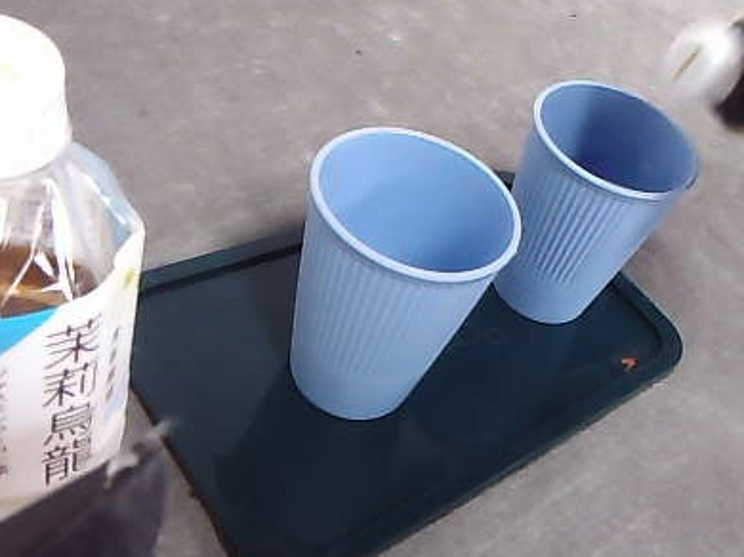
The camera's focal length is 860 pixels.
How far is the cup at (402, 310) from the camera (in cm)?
37.3
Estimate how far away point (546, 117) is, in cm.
41.8
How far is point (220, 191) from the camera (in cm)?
45.5
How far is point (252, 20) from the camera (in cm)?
57.4
